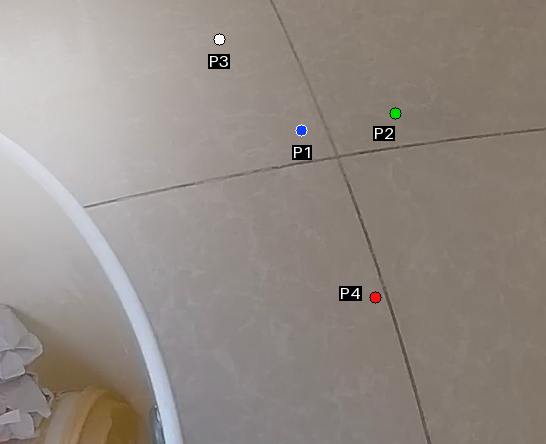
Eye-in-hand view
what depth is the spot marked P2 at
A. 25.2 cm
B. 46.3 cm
B.

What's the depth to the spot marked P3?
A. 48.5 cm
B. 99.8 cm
A.

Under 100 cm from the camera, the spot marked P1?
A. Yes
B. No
A.

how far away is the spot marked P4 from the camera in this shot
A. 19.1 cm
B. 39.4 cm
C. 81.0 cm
B.

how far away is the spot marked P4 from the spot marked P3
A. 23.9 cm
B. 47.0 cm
A.

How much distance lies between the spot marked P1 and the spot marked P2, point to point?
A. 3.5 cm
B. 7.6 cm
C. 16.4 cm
B.

